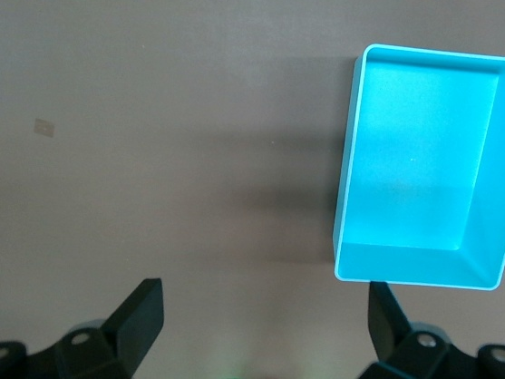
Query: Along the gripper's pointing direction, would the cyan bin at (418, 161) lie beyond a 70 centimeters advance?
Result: No
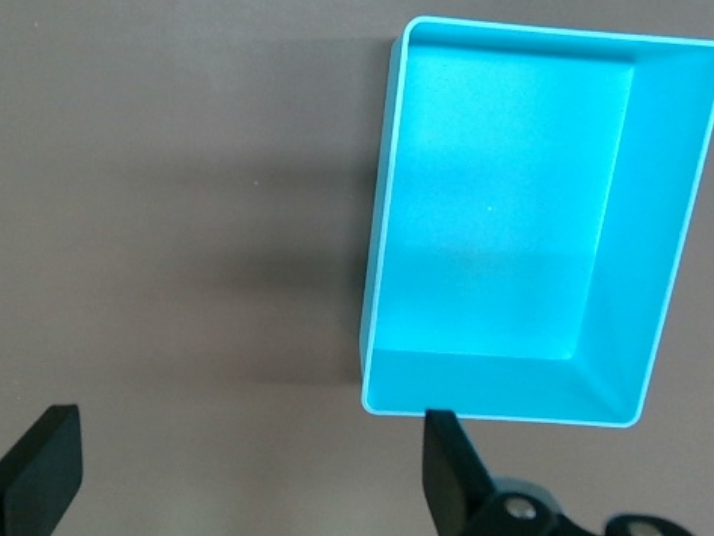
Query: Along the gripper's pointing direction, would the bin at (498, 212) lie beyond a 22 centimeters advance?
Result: Yes
